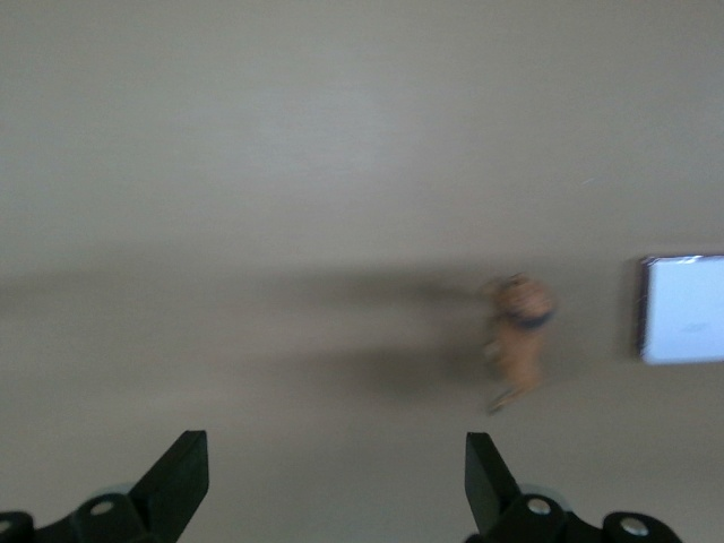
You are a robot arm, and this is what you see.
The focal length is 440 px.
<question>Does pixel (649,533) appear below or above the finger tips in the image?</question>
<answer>below</answer>
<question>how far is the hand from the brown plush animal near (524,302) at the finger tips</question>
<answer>0.187 meters</answer>
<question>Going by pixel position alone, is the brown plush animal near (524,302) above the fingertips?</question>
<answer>yes</answer>
